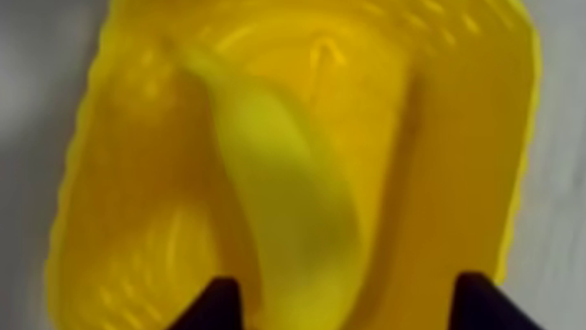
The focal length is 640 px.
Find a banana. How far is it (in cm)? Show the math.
Location: (284, 219)
Opposite edges: (242, 208), (344, 179)
Size in the image = sqrt((344 - 242)^2 + (208 - 179)^2) = 106 px
Real size: about 6.2 cm
Distance from the camera = focal length * real size / size in the image = 640 * 6.2 / 106 = 37.4 cm
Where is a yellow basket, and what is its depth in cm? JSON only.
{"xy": [475, 79], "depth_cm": 32.0}
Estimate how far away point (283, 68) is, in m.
0.374
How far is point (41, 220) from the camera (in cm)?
36.9
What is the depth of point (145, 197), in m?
0.338
